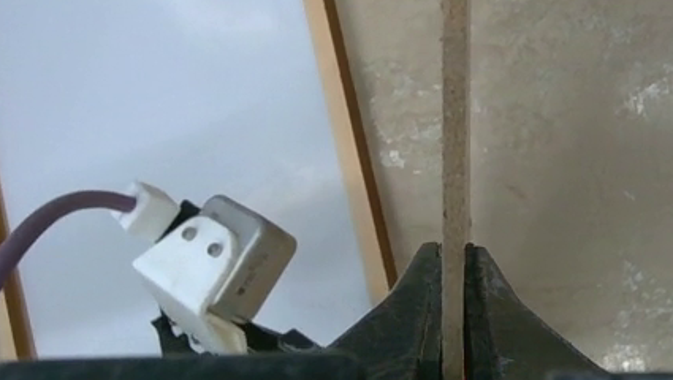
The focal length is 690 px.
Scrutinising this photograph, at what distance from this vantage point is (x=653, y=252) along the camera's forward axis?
0.415 meters

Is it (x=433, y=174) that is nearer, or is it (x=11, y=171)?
(x=433, y=174)

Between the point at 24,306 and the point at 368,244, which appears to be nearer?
the point at 368,244

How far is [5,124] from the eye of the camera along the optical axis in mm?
619

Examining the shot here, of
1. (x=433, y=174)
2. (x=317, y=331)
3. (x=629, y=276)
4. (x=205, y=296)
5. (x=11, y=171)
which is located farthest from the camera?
(x=11, y=171)

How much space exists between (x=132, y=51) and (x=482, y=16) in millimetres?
278

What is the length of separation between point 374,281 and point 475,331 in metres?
0.400

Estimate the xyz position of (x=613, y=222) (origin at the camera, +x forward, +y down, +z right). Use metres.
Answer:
(0.424, 0.022, 0.179)

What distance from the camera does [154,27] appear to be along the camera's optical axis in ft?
1.816

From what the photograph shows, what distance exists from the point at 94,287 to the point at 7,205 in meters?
0.106

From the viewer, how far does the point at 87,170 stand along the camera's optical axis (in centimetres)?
58.9

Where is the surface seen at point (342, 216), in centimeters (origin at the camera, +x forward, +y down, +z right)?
(50.2, 1.8, 0.7)

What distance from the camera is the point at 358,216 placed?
0.492m

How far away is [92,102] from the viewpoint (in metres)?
0.582

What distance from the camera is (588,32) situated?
42.0 centimetres

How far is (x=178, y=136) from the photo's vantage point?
0.552 meters

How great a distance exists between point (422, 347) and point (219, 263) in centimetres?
21.3

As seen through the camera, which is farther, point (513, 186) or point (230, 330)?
point (513, 186)

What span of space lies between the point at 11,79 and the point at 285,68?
0.248m

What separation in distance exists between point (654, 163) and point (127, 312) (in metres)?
0.415

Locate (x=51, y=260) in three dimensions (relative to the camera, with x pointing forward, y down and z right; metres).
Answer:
(0.610, 0.055, -0.225)

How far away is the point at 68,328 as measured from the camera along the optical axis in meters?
0.608

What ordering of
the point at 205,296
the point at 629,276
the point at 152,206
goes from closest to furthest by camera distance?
the point at 205,296
the point at 152,206
the point at 629,276
